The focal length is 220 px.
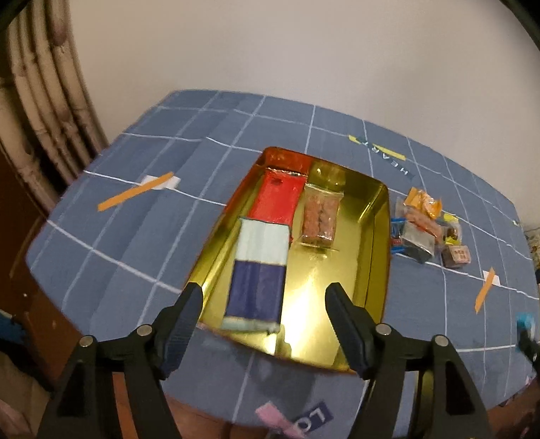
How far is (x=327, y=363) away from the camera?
180 millimetres

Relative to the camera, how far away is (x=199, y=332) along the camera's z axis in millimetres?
191

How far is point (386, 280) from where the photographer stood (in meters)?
0.187

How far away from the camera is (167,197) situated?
0.279m

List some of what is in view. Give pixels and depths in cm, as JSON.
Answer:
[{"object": "red packet", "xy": [278, 199], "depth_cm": 27.7}, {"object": "navy-and-mint packet", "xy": [259, 272], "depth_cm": 21.2}, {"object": "gold tin", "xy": [380, 243], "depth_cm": 23.6}]

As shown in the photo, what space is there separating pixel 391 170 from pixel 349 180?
0.501ft

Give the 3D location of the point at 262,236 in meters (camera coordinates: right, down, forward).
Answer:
(-0.008, 0.018, 0.233)

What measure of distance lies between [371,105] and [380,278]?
16.94 inches

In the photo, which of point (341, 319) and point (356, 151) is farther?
point (356, 151)

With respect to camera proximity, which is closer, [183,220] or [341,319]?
[341,319]

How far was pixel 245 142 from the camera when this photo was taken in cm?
37.0

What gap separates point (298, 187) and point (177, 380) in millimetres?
275

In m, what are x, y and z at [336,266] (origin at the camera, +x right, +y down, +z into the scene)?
(0.078, 0.055, 0.245)

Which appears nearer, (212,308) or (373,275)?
(212,308)

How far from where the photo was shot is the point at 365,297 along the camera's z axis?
22.3 centimetres

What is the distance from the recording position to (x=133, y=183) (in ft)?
0.983

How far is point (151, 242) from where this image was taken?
0.789 ft

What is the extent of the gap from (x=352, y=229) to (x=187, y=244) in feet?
0.693
